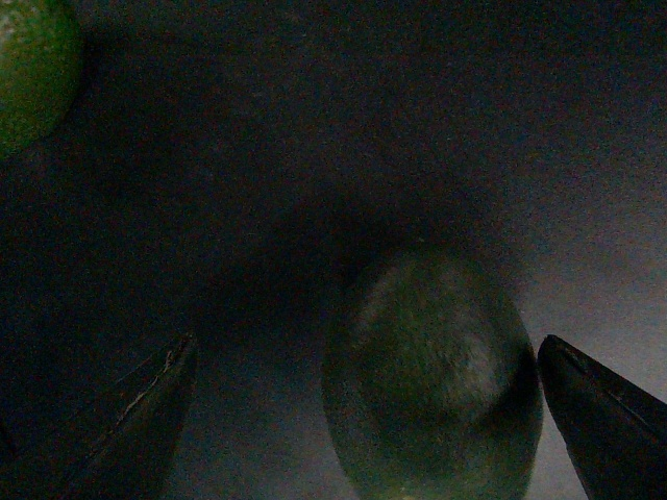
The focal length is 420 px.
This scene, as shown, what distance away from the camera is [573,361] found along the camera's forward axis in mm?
87

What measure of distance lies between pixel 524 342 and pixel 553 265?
52 mm

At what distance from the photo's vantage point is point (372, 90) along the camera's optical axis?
0.155m

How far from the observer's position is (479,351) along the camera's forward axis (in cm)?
8.8

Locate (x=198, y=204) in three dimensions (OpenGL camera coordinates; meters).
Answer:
(-0.056, 0.021, -0.172)

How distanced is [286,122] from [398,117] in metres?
0.044

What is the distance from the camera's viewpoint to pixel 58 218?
0.185m

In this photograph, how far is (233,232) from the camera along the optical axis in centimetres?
16.9

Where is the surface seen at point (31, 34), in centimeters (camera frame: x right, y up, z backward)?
(-10.9, 7.9, -14.8)

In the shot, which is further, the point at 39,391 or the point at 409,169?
the point at 39,391

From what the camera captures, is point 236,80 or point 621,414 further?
point 236,80

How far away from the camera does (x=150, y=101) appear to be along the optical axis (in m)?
0.175

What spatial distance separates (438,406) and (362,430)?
0.018 meters

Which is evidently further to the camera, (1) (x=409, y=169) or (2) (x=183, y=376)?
(1) (x=409, y=169)

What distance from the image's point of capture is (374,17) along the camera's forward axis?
155 mm

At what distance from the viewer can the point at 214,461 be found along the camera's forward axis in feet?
0.556

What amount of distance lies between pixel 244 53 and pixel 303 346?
0.120 m

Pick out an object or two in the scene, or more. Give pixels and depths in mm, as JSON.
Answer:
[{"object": "dark green avocado", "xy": [433, 376], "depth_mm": 86}]
